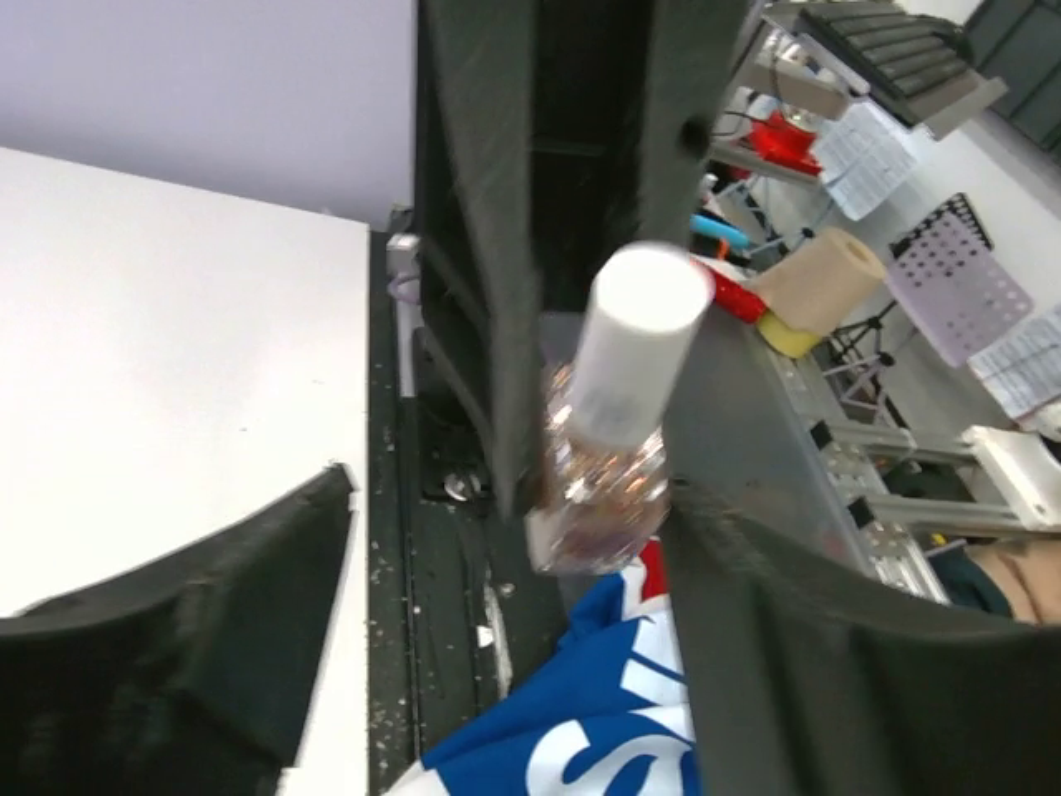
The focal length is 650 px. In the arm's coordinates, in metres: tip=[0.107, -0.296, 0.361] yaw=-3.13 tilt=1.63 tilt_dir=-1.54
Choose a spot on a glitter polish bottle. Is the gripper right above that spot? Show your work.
Glitter polish bottle: pixel (605, 501)
Spot straight below the gripper: (507, 487)
Offset right in the picture ≈ 0.009 m
Offset up in the picture ≈ -0.023 m
Picture right, in the arm's axes = (cos(yaw), sin(yaw)) = (cos(-3.13), sin(-3.13)) = (-1.000, -0.012)
Picture up, in the arm's axes = (-sin(yaw), cos(yaw)) = (0.012, -1.000)
Move = offset right × picture right + offset up × picture up = 0.009 × (-1.000, -0.012) + (-0.023) × (0.012, -1.000) = (-0.009, 0.023) m
Goal = tip + move = (0.107, -0.296) + (-0.009, 0.023) = (0.098, -0.273) m
Distance to move = √((-0.009)² + 0.023²) = 0.025 m
Lined up (within 0.02 m)? 0.025 ≥ 0.02, so no
